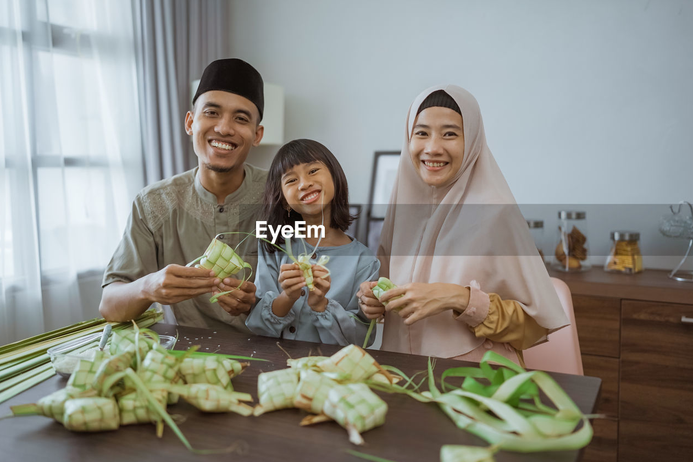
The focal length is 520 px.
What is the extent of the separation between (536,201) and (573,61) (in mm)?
794

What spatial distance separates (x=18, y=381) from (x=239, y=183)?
1.18 metres

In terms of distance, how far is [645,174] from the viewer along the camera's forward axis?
2.76 m

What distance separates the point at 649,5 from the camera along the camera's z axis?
2696 millimetres

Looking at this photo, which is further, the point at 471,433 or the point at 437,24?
the point at 437,24

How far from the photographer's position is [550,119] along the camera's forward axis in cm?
294

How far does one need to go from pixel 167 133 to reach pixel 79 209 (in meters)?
0.75

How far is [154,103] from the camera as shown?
10.9ft

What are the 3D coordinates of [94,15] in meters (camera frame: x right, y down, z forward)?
(-1.45, -1.24, 2.98)

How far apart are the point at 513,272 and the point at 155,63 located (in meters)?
2.78

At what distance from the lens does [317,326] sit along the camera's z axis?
157cm

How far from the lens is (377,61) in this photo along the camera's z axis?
3398 millimetres

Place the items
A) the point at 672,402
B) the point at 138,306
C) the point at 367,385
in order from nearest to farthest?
the point at 367,385, the point at 138,306, the point at 672,402

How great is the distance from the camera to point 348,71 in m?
3.49

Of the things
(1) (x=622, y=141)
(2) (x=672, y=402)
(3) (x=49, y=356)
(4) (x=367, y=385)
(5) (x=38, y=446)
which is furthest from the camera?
(1) (x=622, y=141)

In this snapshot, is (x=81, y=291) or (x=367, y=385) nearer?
(x=367, y=385)

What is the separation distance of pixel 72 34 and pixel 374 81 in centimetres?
179

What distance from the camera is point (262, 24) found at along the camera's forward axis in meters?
3.80

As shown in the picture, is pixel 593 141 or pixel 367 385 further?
pixel 593 141

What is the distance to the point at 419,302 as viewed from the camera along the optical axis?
1.35 metres

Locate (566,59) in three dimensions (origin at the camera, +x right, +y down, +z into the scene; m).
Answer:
(1.22, -0.95, 2.88)

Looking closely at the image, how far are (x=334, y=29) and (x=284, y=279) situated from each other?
2.59 metres

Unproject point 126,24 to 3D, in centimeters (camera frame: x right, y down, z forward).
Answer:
(-134, -126, 315)
